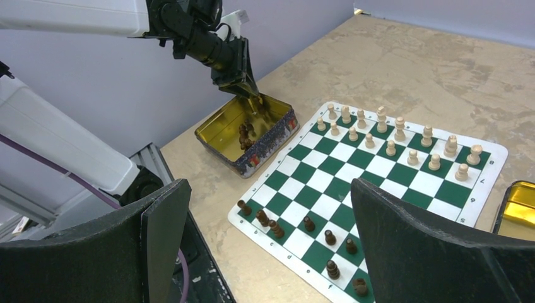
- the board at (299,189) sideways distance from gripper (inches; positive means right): 2.0
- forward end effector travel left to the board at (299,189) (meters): 0.175
